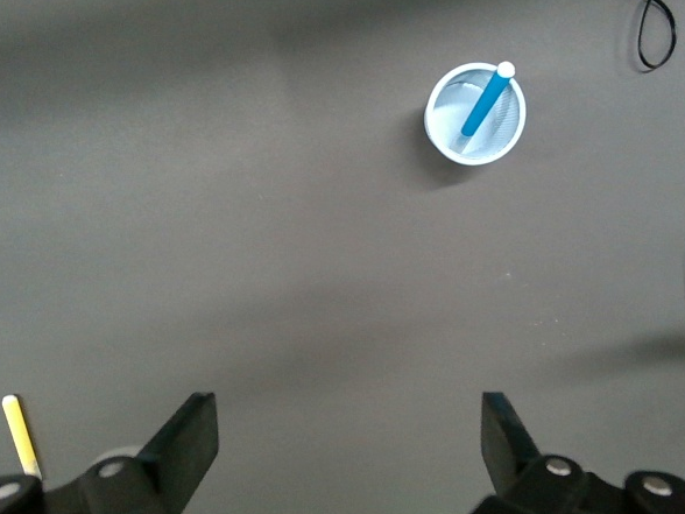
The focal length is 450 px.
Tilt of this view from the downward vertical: 14 degrees
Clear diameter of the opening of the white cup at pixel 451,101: 8.2 cm
